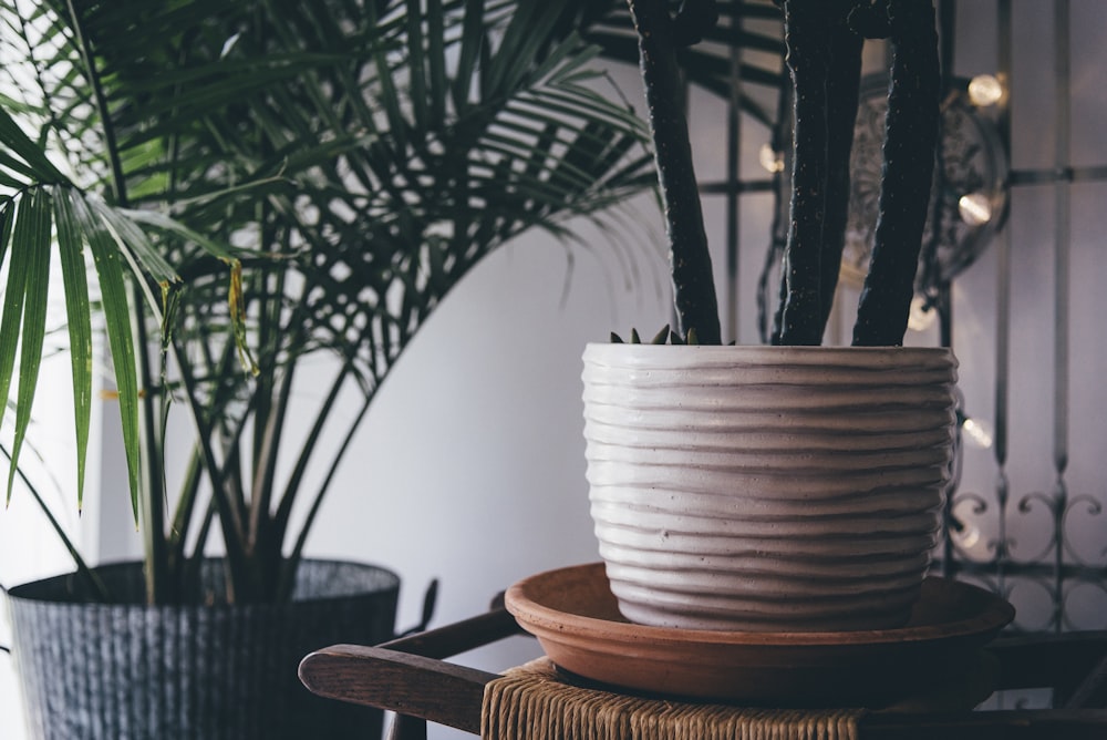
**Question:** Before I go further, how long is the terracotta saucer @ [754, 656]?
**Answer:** 0.271m

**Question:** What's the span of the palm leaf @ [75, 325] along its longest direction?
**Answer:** 0.208m

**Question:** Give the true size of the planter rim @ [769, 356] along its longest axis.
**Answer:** 0.219m

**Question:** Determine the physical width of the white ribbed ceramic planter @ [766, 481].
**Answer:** 0.209m

